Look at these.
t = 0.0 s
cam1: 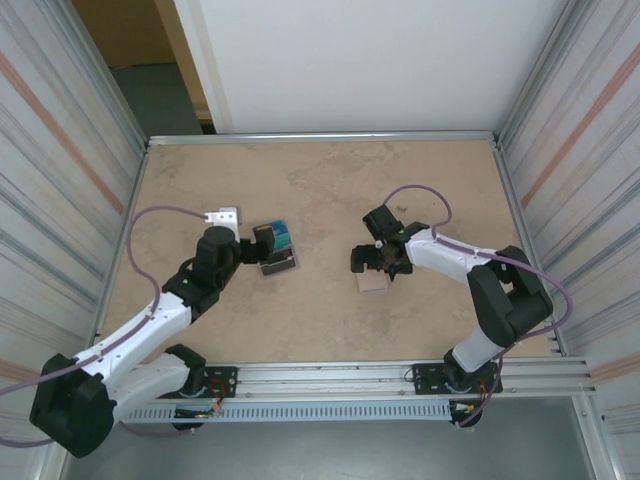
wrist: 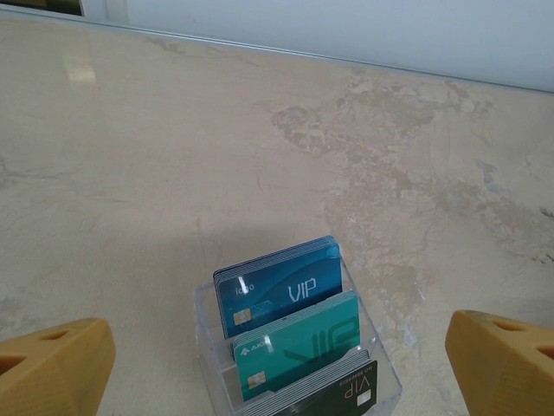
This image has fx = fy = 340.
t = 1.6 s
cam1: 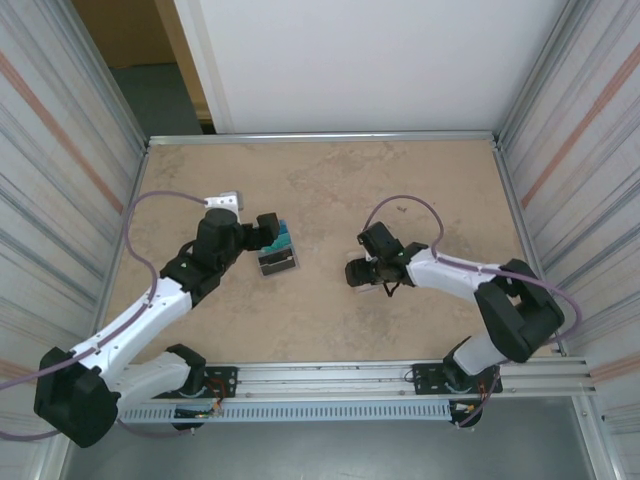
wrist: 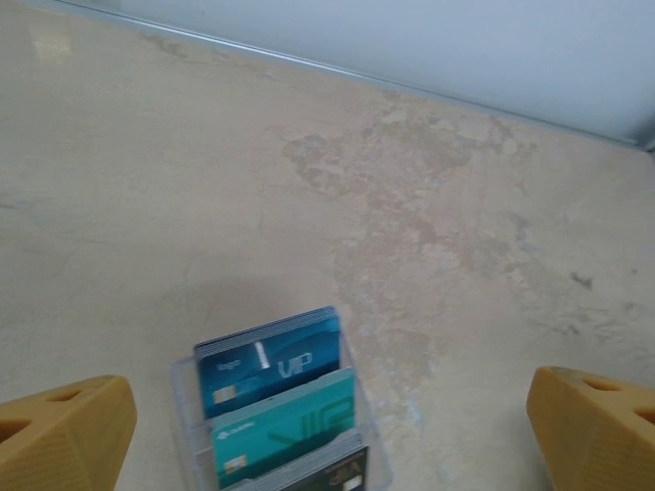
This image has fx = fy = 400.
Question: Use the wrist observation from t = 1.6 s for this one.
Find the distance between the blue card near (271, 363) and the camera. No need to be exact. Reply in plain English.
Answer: Its depth is about 9 in.

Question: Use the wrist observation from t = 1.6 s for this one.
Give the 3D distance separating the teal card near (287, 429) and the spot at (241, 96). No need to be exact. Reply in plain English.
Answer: Around 13 in, point to point.

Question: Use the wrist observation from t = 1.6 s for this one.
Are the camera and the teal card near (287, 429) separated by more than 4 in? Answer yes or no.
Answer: yes

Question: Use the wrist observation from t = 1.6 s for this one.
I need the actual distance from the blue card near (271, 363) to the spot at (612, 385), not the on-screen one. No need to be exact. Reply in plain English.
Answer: Estimated: 7 in.

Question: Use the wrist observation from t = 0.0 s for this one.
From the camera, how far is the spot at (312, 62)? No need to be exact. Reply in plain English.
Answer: 20 in or so.

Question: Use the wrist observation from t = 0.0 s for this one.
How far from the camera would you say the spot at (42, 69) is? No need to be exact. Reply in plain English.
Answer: About 15 in.

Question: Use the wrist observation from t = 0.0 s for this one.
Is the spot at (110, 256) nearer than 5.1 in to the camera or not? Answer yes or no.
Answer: no

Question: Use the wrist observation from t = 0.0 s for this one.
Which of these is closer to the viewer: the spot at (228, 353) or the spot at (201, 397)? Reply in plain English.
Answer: The spot at (228, 353) is closer.

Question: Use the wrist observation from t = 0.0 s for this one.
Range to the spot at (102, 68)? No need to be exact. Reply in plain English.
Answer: Close to 15 in.

